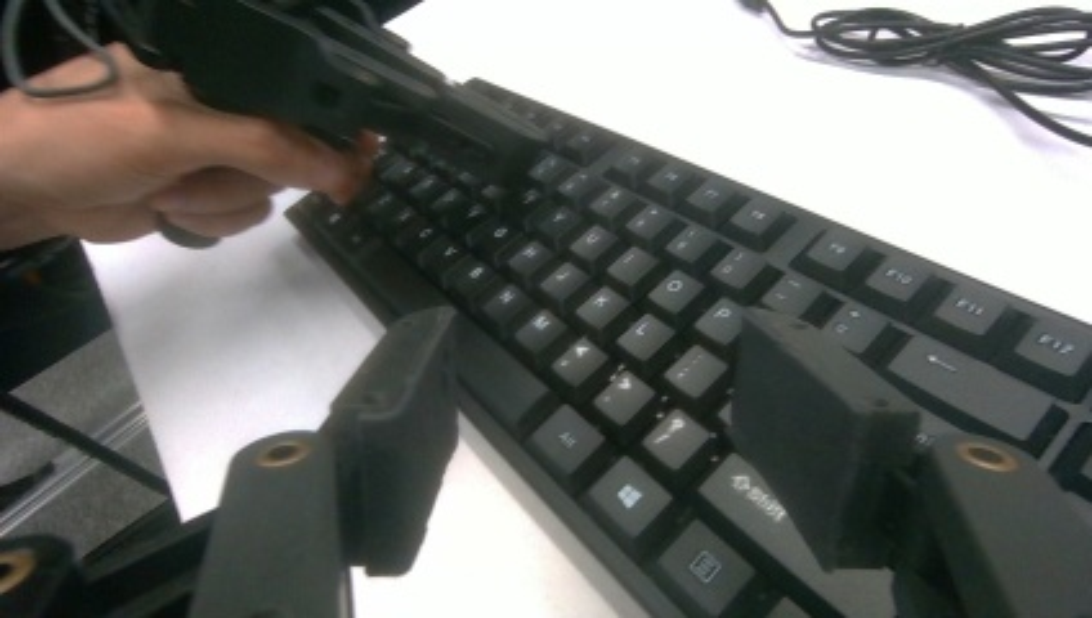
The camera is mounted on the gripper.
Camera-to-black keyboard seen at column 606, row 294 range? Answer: 18 centimeters.
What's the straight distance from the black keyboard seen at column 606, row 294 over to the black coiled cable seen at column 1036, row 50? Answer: 20 centimeters.
